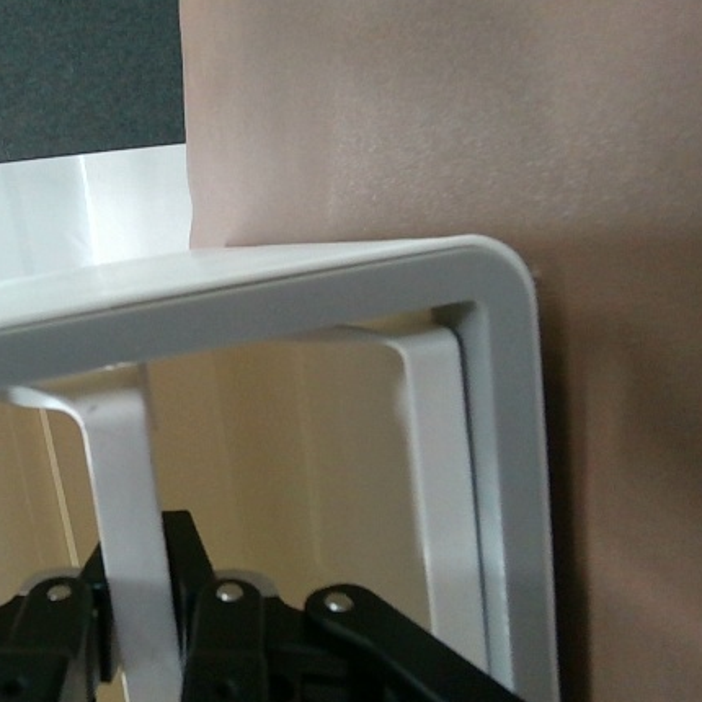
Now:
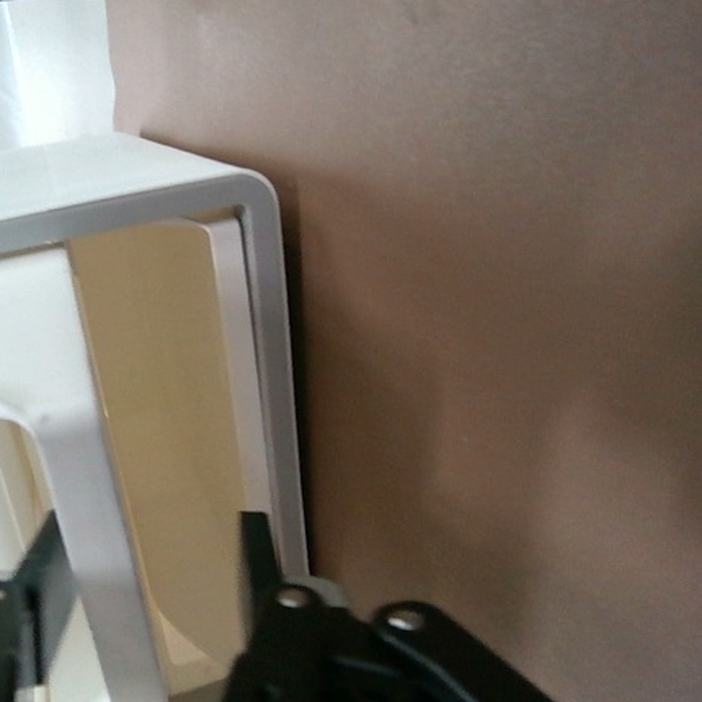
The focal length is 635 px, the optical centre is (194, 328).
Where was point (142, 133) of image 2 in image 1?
[230, 243]
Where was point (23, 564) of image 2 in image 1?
on the gripper
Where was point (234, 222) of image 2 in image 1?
[445, 335]
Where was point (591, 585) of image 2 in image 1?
out of view
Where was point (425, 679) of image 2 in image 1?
on the gripper
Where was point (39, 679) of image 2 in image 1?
on the gripper
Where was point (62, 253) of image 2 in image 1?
[134, 390]
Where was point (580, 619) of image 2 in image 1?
out of view
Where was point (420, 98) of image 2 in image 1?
out of view
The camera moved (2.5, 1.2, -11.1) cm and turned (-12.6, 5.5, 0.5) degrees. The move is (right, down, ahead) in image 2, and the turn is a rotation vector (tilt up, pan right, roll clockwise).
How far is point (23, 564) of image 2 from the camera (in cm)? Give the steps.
Same point in image 1: it moves with the camera, so can't triangulate
Estimated depth: about 13.3 cm
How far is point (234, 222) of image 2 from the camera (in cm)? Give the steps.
Same point in image 1: (445, 335)
Lens distortion: small
Corrected for the turn = (445, 335) rotated by (12.6, -5.5, -0.5) degrees = (381, 193)
Shift in x = 381 - 234 = 147 px
Pixels from centre = 381 - 194 = 187 px
Depth = (focal length * move right - pixels from centre * move ahead) / shift = (635 * 2.5 - 187 * (-11.1)) / 147 = (1587.5 - (-2075.7)) / 147 = 3663.2 / 147 = 24.9 cm
